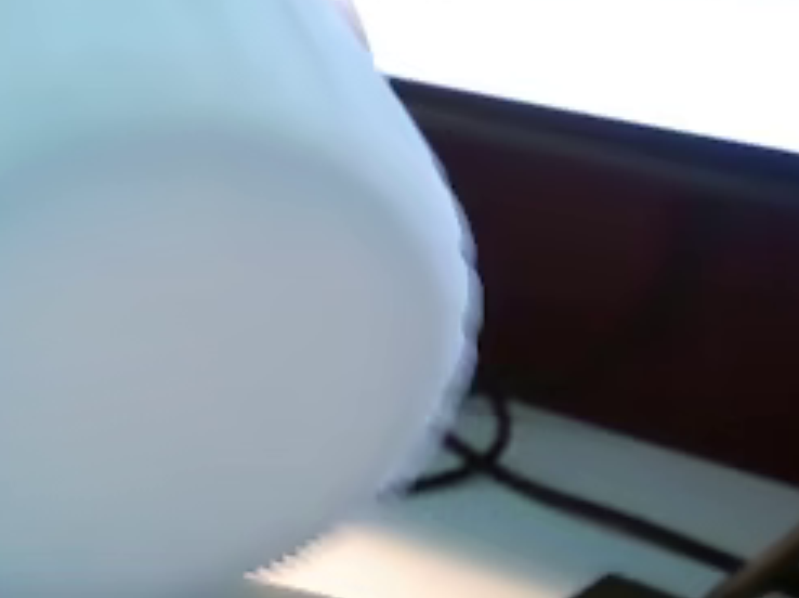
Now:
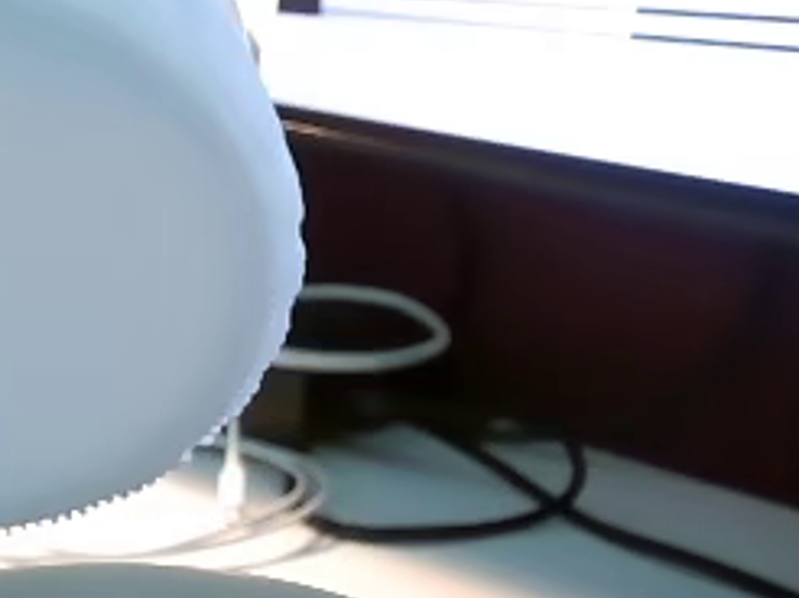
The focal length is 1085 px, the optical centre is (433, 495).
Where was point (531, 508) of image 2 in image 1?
[455, 465]
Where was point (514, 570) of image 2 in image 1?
[437, 529]
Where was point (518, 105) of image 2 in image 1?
[429, 38]
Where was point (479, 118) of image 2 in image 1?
[388, 52]
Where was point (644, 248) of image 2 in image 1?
[569, 195]
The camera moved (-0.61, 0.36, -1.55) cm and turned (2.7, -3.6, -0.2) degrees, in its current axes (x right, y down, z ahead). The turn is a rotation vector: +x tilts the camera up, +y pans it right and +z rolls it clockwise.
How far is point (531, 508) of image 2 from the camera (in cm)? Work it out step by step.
Match in image 1: (455, 465)
Lens distortion: small
With the camera's turn undone = (455, 465) rotated by (-2.7, 3.6, 0.2) degrees = (523, 516)
Parallax in x = 523 - 531 = -8 px, too small to triangulate
Depth by eye ≈ 49.5 cm
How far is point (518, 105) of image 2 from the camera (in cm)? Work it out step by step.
Match in image 1: (429, 38)
Lens distortion: small
With the camera's turn undone = (429, 38) rotated by (-2.7, 3.6, 0.2) degrees = (498, 96)
Parallax in x = 498 - 518 = -20 px
Pixels from centre = 498 - 433 = 65 px
Depth = (focal length * move right - pixels from centre * move ahead) / parallax = (1085 * (-0.61) - 65 * (-1.55)) / (-20) = (-661.85 - (-100.75)) / (-20) = -561.1 / (-20) = 28.1 cm
